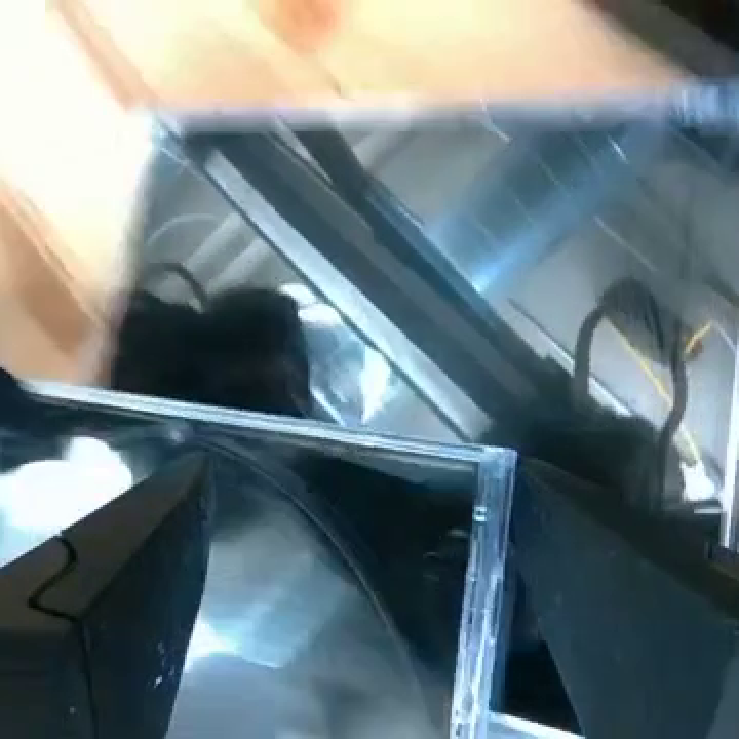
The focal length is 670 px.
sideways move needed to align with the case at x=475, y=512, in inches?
Right 0.8 inches
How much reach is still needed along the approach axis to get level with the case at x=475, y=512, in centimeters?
~1.0 centimeters
